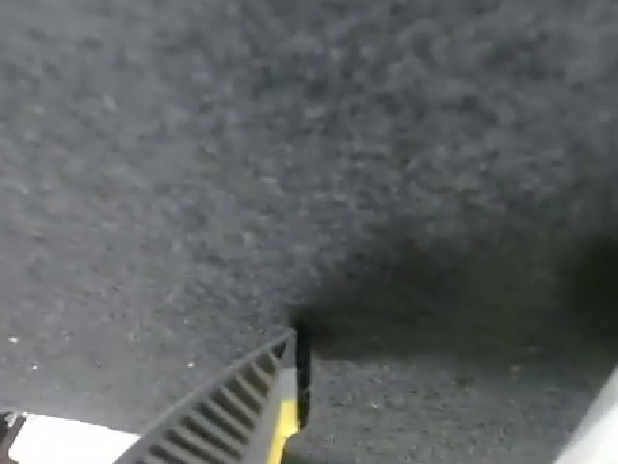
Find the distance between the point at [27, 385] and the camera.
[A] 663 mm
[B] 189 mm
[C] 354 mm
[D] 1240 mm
[B]
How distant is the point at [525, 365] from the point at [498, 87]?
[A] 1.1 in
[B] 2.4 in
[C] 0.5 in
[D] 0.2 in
[B]
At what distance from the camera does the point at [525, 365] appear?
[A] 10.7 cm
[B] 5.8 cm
[A]
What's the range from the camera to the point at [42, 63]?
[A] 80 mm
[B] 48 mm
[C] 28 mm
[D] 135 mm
[A]
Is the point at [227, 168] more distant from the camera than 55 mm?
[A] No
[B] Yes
[B]
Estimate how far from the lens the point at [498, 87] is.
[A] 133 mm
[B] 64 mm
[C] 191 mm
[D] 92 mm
[B]
